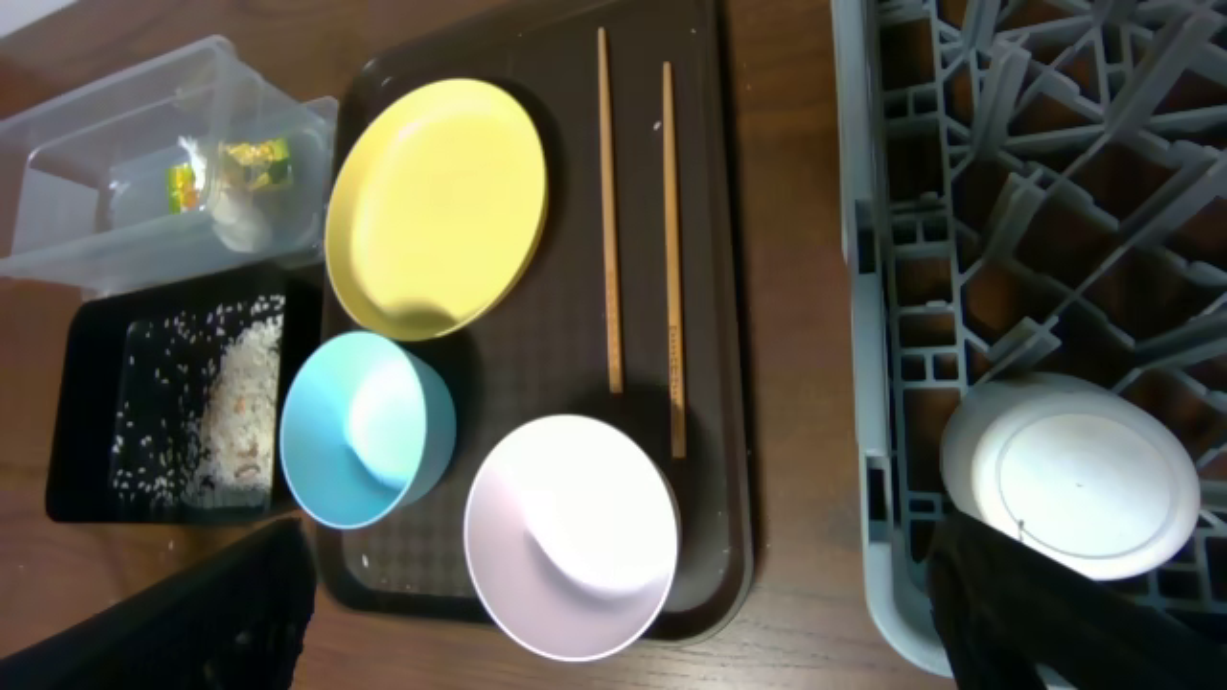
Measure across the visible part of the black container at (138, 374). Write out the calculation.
True span ≈ 19.4 cm
Opposite edges: (182, 522), (185, 282)
Span in the image = sqrt((185 - 182)^2 + (522 - 282)^2) = 240 px
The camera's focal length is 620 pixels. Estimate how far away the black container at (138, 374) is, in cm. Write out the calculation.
Distance from the camera = focal length * true span / span in the image = 620 * 19.4 / 240 = 50.1 cm
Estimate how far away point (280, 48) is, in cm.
54.9
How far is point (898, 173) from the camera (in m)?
0.31
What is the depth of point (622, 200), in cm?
37.9
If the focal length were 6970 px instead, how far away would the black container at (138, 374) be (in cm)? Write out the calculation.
Distance from the camera = focal length * true span / span in the image = 6970 * 19.4 / 240 = 563.4 cm
